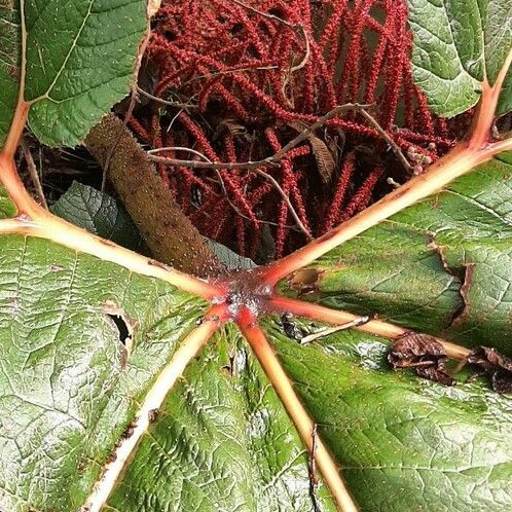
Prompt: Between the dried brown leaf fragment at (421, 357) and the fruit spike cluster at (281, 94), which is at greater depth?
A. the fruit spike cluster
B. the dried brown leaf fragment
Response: A.

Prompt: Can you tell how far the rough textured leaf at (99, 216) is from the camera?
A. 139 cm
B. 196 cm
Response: A.

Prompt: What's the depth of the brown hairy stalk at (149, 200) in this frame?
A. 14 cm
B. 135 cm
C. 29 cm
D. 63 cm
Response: B.

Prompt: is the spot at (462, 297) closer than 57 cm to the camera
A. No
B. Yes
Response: A.

